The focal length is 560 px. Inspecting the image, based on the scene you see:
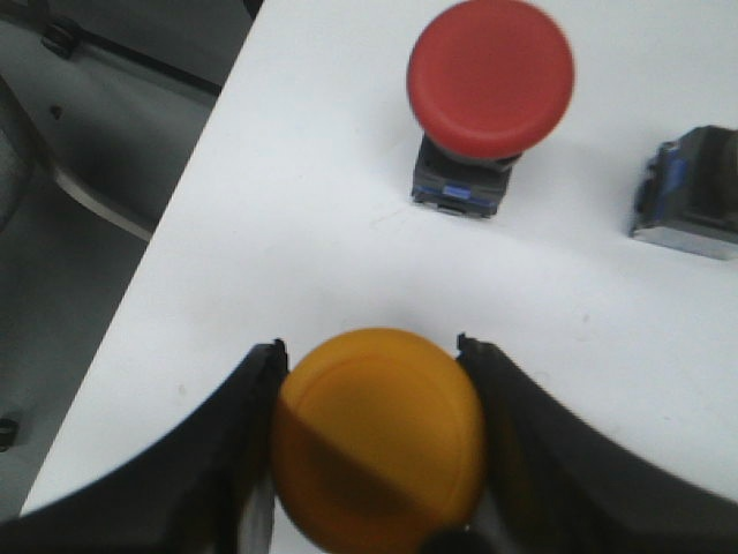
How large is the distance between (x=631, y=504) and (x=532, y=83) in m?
0.094

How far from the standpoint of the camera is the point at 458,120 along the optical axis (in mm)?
130

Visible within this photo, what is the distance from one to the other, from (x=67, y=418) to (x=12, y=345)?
94.5 cm

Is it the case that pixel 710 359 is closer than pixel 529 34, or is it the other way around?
pixel 529 34

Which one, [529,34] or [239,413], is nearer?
[239,413]

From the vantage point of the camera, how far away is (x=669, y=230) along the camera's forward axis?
6.95 inches

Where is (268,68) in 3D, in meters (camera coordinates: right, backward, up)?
(-0.039, -0.217, 0.070)

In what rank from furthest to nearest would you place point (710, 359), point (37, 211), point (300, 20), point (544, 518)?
point (37, 211), point (300, 20), point (710, 359), point (544, 518)

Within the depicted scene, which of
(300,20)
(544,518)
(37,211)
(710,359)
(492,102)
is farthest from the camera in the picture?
(37,211)

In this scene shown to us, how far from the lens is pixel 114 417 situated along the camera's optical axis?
0.205 m

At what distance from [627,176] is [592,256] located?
32mm

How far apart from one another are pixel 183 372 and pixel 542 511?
0.155 metres

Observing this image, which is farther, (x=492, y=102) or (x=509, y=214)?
(x=509, y=214)

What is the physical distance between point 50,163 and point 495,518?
66.9 cm

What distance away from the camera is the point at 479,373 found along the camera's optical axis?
0.113 meters

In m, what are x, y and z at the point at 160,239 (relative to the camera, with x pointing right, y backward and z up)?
(-0.078, -0.211, 0.004)

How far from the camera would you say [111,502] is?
0.214 ft

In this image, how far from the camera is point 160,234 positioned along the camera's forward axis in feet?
0.694

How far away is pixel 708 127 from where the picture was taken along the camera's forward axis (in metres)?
0.163

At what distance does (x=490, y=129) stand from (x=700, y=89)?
12.0 centimetres

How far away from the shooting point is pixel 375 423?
10.1 cm

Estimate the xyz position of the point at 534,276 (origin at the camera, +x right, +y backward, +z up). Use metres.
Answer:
(0.058, -0.199, -0.009)

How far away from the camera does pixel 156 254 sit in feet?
0.691
